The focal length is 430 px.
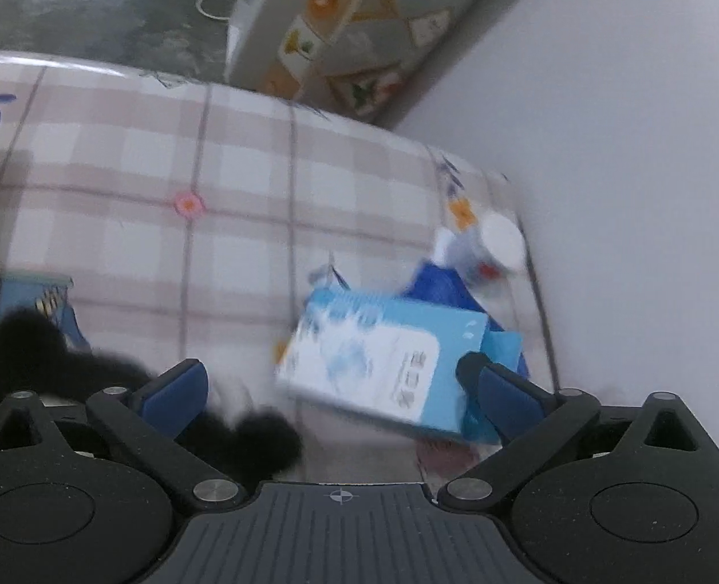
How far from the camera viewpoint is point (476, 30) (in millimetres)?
502

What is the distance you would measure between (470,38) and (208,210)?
0.47 metres

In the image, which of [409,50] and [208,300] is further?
[409,50]

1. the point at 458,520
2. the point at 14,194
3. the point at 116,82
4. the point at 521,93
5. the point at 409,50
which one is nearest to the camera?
the point at 458,520

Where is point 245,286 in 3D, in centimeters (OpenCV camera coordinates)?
(-7.2, -0.3, 26.5)

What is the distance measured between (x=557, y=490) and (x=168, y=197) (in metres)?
0.27

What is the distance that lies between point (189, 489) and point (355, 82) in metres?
0.60

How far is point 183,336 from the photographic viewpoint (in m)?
0.24

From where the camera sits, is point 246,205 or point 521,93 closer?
point 246,205

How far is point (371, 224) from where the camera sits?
0.33 meters

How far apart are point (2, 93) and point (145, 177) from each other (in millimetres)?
149

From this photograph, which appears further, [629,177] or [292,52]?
[292,52]

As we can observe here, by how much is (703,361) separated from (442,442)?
227 millimetres

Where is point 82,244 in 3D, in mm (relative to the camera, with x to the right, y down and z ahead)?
(-167, -26, 220)

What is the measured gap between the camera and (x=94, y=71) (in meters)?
0.25

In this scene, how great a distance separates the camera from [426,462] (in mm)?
280

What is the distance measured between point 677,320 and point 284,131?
0.36 meters

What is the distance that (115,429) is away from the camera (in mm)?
77

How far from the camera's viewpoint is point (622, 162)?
0.34 m

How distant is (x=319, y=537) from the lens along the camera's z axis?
53 mm

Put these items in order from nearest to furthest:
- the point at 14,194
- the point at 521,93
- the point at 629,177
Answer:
1. the point at 14,194
2. the point at 629,177
3. the point at 521,93

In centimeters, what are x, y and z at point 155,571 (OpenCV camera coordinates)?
(-2.8, 3.9, 4.5)

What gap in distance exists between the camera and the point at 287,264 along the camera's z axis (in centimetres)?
28.3
